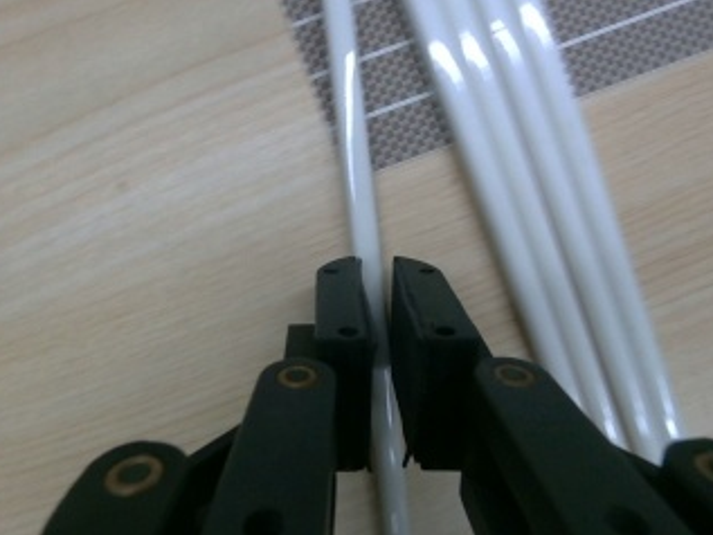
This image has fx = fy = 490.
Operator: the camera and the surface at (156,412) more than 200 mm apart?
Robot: no
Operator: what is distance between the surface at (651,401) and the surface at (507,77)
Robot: approximately 78 mm
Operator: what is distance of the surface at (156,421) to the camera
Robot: approximately 110 mm
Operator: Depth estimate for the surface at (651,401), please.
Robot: approximately 110 mm
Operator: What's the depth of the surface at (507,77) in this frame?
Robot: approximately 107 mm
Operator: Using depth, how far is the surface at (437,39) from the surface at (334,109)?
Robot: approximately 27 mm
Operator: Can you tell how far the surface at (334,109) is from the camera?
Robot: approximately 111 mm
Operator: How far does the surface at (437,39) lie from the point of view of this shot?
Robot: approximately 106 mm
